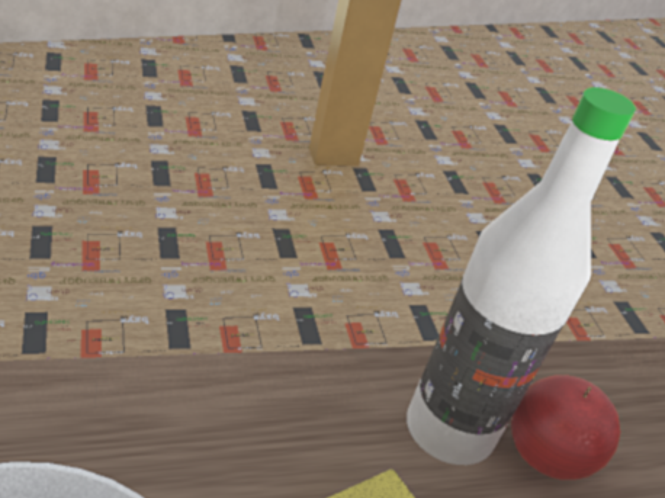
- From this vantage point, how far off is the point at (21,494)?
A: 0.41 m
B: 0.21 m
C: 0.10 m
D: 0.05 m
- A
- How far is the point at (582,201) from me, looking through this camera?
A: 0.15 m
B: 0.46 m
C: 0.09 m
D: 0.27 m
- B
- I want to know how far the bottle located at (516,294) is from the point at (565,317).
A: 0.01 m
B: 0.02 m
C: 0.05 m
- C
